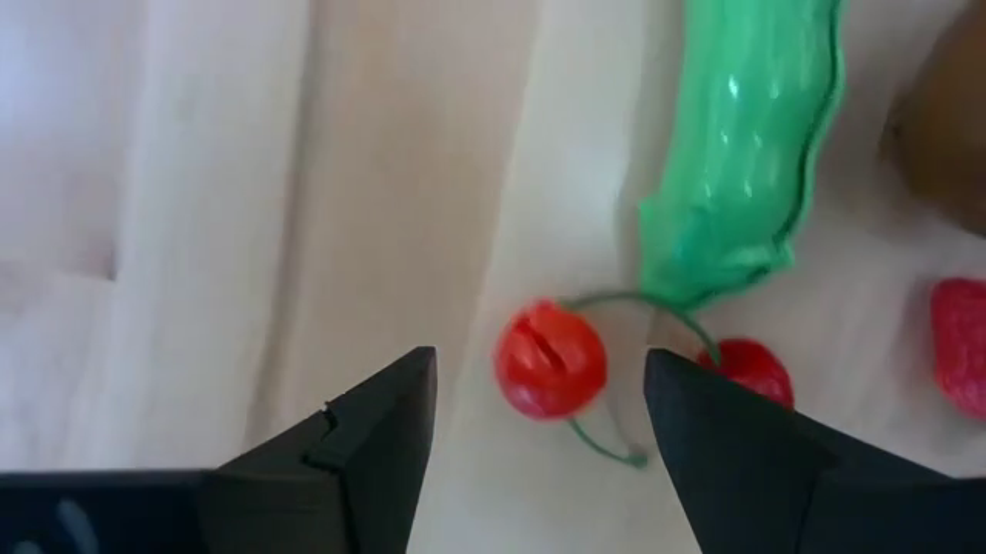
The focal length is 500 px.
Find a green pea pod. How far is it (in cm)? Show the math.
Position in the image: (724, 213)
Endpoints: (676, 135), (814, 166)
Size in pixels = √((814 − 676)² + (166 − 135)²) = 141 px
Physical size ≈ 2.8 cm
Depth = focal length × physical size ÷ size in pixels = 500 × 2.8 ÷ 141 = 9.9 cm
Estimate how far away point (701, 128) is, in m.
0.099
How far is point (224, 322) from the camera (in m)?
0.121
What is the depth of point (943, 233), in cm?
12.5
